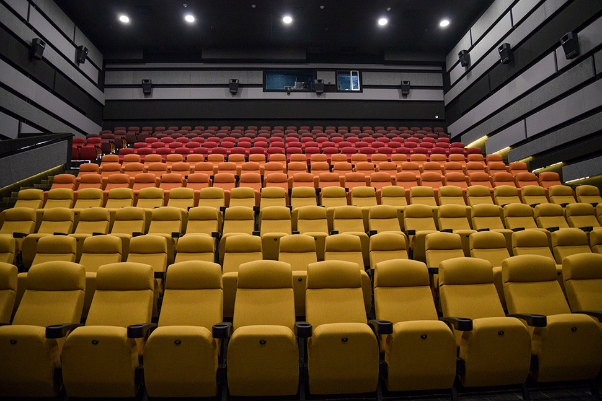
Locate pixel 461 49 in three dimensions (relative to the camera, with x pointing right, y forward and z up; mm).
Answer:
(3736, 7865, 3522)

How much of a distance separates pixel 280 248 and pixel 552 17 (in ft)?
19.2

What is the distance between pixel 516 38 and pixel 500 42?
0.45m

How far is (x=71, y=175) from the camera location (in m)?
4.11

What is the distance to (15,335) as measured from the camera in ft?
4.72

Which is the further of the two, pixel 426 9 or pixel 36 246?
pixel 426 9

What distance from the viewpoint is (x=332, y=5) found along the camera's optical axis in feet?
23.1

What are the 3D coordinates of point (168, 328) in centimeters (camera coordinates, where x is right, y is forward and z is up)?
(-57, 147, -55)

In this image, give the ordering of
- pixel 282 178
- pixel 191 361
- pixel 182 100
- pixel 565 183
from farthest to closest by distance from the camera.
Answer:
pixel 182 100
pixel 565 183
pixel 282 178
pixel 191 361

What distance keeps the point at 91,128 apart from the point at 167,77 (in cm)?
219

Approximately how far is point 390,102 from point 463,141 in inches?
80.4

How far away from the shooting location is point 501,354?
1497mm

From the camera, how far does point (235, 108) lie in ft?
27.8

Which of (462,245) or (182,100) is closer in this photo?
(462,245)

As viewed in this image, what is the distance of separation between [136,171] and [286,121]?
4.63m

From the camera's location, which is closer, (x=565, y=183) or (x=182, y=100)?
(x=565, y=183)

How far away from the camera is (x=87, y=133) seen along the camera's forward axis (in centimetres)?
759

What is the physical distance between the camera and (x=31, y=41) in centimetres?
595

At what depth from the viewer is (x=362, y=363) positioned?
4.80 feet

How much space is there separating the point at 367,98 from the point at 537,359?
7.82 metres

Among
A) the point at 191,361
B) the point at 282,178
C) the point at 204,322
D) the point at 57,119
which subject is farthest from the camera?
the point at 57,119

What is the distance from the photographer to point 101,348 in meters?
1.42

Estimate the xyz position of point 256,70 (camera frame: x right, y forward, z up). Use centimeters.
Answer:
(-114, 865, 330)
